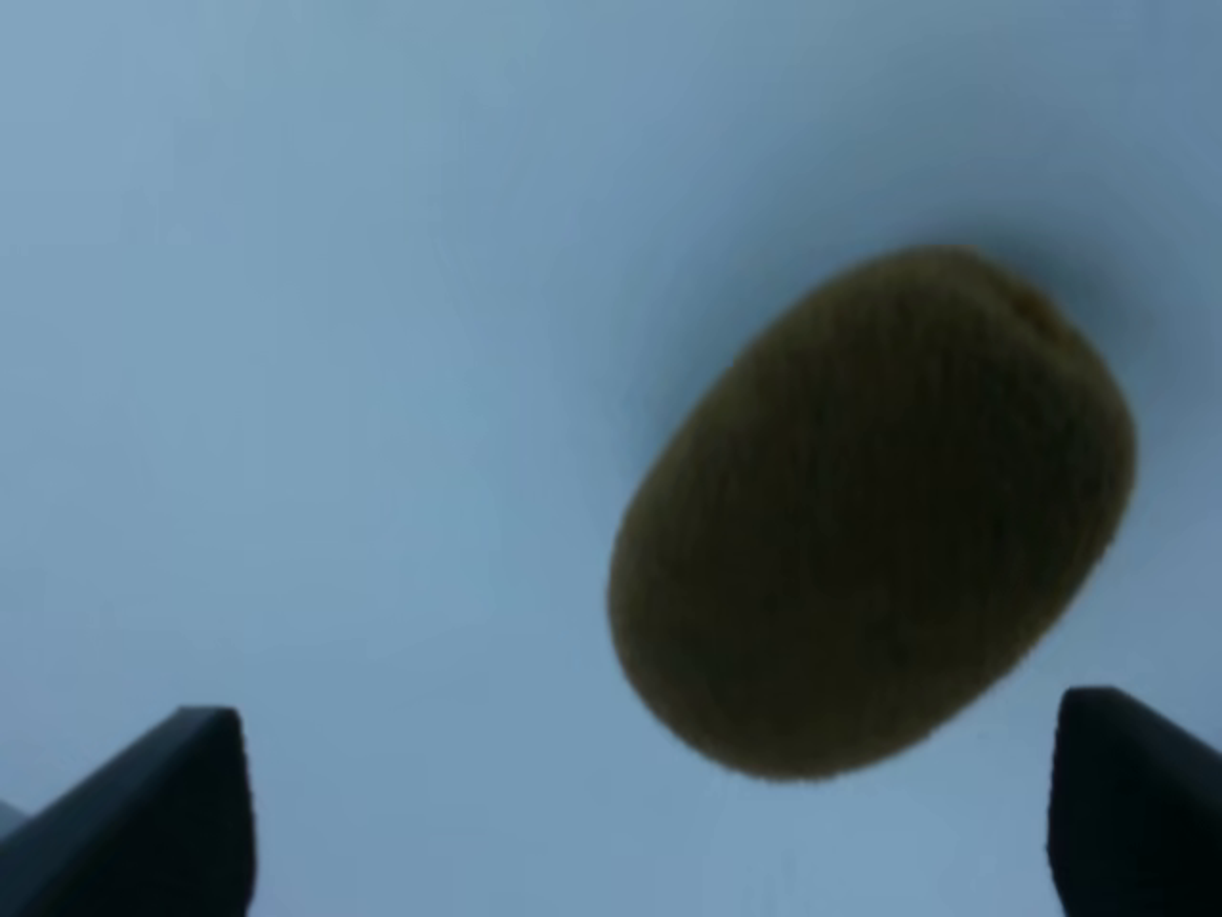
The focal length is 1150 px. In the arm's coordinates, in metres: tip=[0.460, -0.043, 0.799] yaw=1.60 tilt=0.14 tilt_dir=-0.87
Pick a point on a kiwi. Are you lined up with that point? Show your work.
Kiwi: pixel (875, 511)
Going straight down, the gripper lands at: (669, 583)
Offset right in the picture ≈ 0.024 m
Offset up in the picture ≈ 0.012 m
Picture right, in the arm's axes = (cos(yaw), sin(yaw)) = (cos(1.60), sin(1.60)) = (-0.029, 1.000)
Picture up, in the arm's axes = (-sin(yaw), cos(yaw)) = (-1.000, -0.029)
Move = offset right · picture right + offset up · picture up = 0.024 · (-0.029, 1.000) + 0.012 · (-1.000, -0.029) = (-0.013, 0.024) m
New position = tip + move = (0.460, -0.043) + (-0.013, 0.024) = (0.447, -0.019) m
Length of the move = √((-0.013)² + 0.024²) = 0.027 m
Lined up (within 0.02 m)? 0.027 ≥ 0.02, so no
